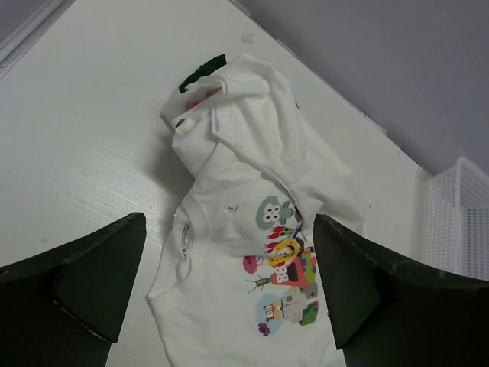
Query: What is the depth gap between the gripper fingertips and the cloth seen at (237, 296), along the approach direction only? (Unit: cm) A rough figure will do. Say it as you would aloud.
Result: nine centimetres
